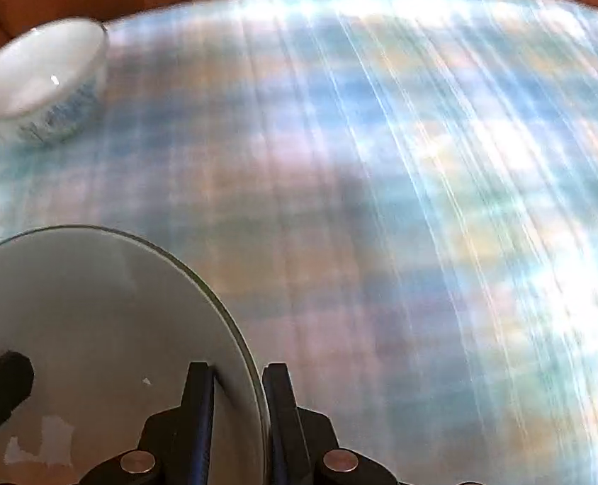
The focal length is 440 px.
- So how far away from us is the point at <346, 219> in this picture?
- 27.0 centimeters or so.
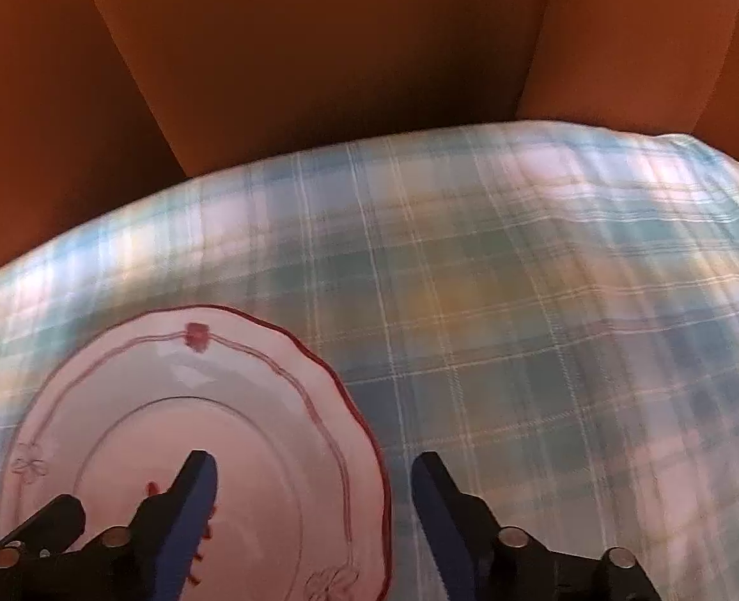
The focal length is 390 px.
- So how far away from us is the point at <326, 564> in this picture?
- 9.3 centimeters or so.
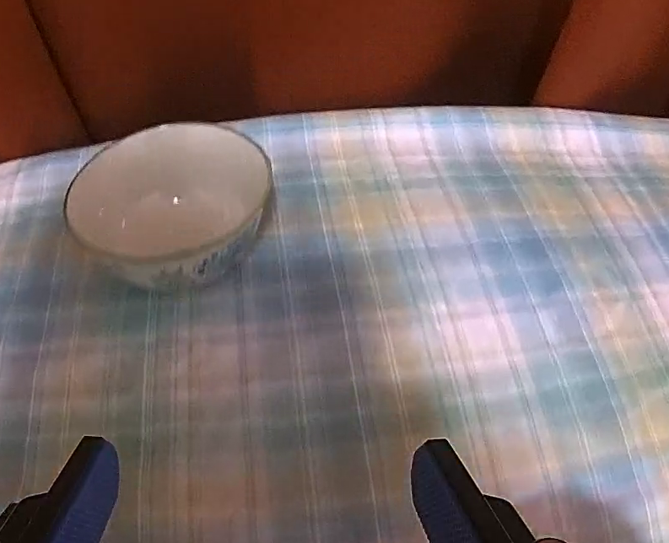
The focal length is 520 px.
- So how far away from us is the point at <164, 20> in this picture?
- 35.0 centimeters or so.
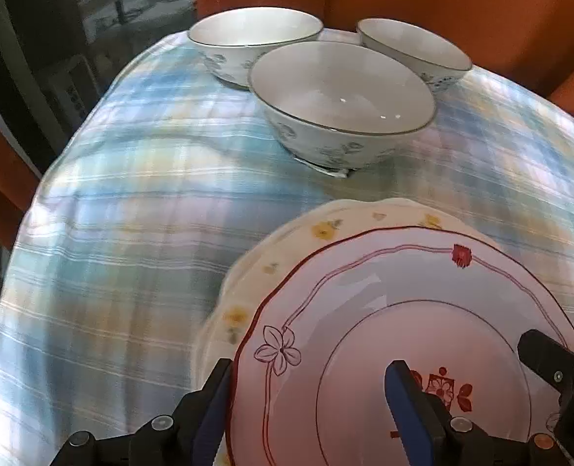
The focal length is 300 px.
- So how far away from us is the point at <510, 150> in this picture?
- 27.0 centimeters or so.
